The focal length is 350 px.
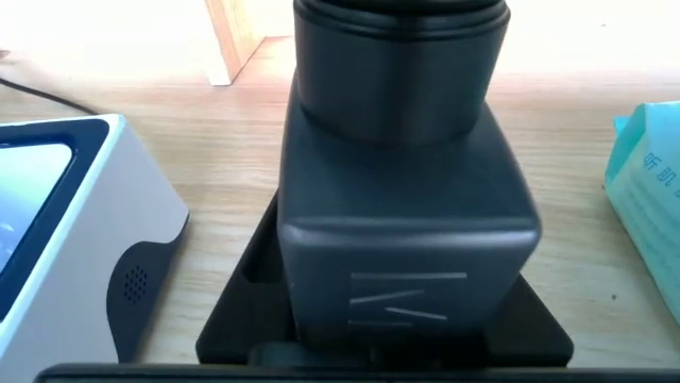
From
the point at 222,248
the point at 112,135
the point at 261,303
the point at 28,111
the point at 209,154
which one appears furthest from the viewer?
the point at 28,111

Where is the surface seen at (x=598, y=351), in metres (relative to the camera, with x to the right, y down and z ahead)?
(0.096, 0.059, 0.126)

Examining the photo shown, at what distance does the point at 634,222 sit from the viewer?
144 millimetres

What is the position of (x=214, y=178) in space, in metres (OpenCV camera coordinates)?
(-0.076, -0.007, 0.213)

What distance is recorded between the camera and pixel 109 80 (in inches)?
12.65

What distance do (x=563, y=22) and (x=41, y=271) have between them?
1.245 ft

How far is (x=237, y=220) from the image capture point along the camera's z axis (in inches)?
7.41

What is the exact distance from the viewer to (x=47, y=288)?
101mm

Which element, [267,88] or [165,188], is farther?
[267,88]

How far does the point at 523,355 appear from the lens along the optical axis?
0.067m

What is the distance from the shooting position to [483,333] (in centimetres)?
7.1

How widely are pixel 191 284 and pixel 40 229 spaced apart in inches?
2.68

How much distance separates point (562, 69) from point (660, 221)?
162mm

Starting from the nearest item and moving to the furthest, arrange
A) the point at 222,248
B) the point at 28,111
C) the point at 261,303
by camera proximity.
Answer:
1. the point at 261,303
2. the point at 222,248
3. the point at 28,111

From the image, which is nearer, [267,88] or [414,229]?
[414,229]

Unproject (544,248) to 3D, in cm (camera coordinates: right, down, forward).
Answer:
(9.4, 2.6, 15.6)

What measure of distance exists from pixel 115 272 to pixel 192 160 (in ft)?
0.370

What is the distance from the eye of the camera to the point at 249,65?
12.23 inches

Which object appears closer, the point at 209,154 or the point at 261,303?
the point at 261,303

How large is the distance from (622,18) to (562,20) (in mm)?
44

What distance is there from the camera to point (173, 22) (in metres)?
0.360

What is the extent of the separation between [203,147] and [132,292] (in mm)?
123

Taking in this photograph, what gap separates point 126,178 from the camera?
0.139m
